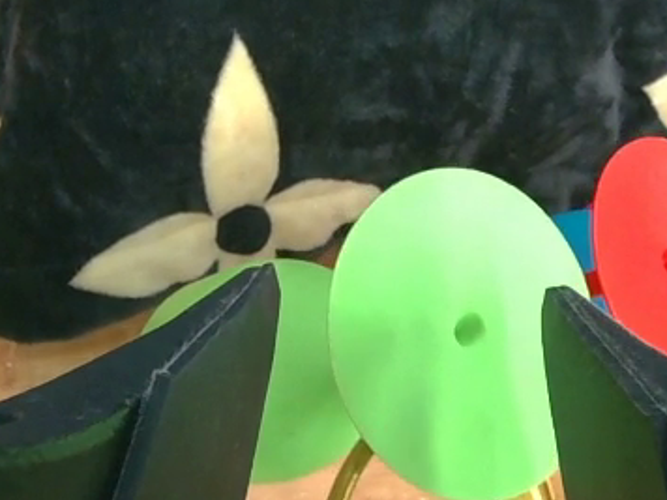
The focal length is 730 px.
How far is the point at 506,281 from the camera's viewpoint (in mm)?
172

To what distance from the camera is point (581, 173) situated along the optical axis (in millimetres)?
485

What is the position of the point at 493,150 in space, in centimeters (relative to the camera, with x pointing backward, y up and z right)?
(-42.8, 5.9, 9.6)

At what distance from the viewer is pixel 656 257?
0.203m

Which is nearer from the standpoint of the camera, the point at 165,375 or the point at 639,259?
the point at 165,375

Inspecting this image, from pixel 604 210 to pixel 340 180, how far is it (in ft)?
0.714

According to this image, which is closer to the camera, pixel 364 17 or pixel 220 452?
pixel 220 452

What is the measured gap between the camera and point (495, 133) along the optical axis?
41.9cm

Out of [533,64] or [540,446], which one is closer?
[540,446]

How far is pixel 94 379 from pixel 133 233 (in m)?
0.273

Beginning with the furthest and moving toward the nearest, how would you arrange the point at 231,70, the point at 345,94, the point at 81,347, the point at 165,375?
1. the point at 81,347
2. the point at 345,94
3. the point at 231,70
4. the point at 165,375

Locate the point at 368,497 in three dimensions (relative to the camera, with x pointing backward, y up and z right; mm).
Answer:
(-503, -166, 24)

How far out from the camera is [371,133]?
15.22 inches

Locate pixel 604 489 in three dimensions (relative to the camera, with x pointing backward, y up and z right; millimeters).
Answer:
(-95, -32, 36)

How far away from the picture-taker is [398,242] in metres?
0.161

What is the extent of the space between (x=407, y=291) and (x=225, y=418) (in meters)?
0.059

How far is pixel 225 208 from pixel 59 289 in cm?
8.6

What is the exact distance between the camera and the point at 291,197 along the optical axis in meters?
0.391

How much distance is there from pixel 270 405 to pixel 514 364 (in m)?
0.086

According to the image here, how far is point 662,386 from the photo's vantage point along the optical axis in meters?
0.087

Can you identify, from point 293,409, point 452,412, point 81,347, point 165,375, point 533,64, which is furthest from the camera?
point 81,347

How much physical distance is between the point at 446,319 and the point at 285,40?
0.223 metres

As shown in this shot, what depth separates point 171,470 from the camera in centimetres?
8.9
